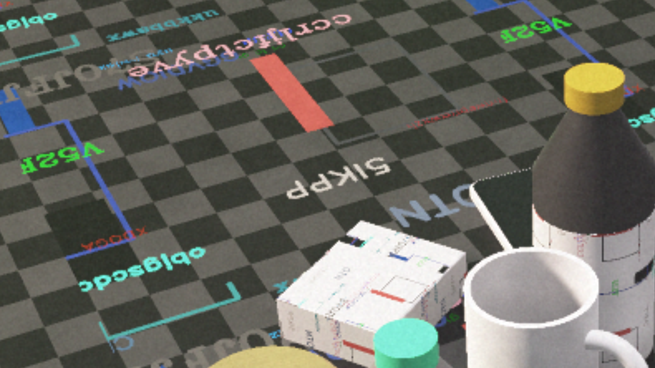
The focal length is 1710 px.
Measured from the camera, pixel (256, 299) is 40.4 in away.
By my estimate, the mug seen at (544, 350) is 32.1 in from the camera.
From the viewpoint of this photo, the box seen at (370, 290) is 38.3 in away.
From where the picture was taken, pixel (347, 292) is about 38.4 in away.
Between pixel (614, 257) and pixel (188, 314), the more distant from the lens is pixel (188, 314).
From the lens, pixel (68, 272) is about 42.0 in away.
